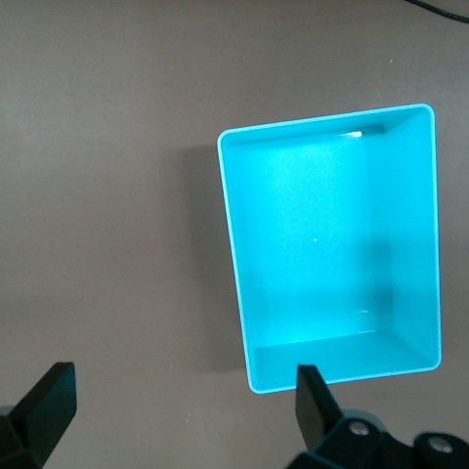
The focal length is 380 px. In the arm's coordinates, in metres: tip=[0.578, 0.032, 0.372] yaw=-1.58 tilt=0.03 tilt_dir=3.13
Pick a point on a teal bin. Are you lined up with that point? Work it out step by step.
Teal bin: at (332, 210)
Going straight down, the gripper lands at: (203, 240)
Error right in the image: about 0.179 m
Error up in the image: about 0.039 m
Image right, in the arm's axes = (cos(yaw), sin(yaw)) = (cos(-1.58), sin(-1.58)) = (-0.009, -1.000)
Image up, in the arm's axes = (-sin(yaw), cos(yaw)) = (1.000, -0.009)
Move = error right * image right + error up * image up = 0.179 * (-0.009, -1.000) + 0.039 * (1.000, -0.009) = (0.037, -0.179) m
Target = tip + move = (0.578, 0.032) + (0.037, -0.179) = (0.615, -0.147) m
Distance to move = sqrt(0.037^2 + (-0.179)^2) = 0.183 m
Lined up (within 0.02 m)? 0.183 >= 0.02, so no
